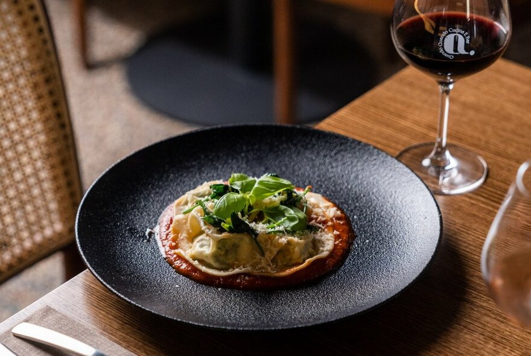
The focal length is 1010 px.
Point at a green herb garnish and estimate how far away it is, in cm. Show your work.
Position in the image: (256, 206)
Opposite edges: (184, 210), (306, 206)
Apparent size = √((306 − 184)² + (210 − 206)²) = 122 px
True size ≈ 9.3 cm
Depth = focal length × true size ÷ apparent size = 1010 × 9.3 ÷ 122 = 77.0 cm
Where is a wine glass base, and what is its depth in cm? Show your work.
Position in the image: (451, 177)
Opposite edges: (396, 157), (484, 178)
Apparent size = √((484 − 396)² + (178 − 157)²) = 90 px
True size ≈ 8.0 cm
Depth = focal length × true size ÷ apparent size = 1010 × 8.0 ÷ 90 = 89.8 cm
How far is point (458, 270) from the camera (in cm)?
78.4
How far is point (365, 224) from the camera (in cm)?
80.4
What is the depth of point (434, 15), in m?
0.811
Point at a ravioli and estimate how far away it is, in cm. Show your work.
Position in the image: (253, 233)
Opposite edges: (157, 232), (352, 235)
Apparent size = √((352 − 157)² + (235 − 232)²) = 195 px
True size ≈ 14.7 cm
Depth = focal length × true size ÷ apparent size = 1010 × 14.7 ÷ 195 = 76.1 cm
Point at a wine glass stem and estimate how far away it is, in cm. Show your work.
Position in the image: (440, 142)
Opposite edges: (439, 171), (445, 83)
Apparent size = √((445 − 439)² + (171 − 83)²) = 88 px
True size ≈ 7.9 cm
Depth = focal length × true size ÷ apparent size = 1010 × 7.9 ÷ 88 = 90.7 cm
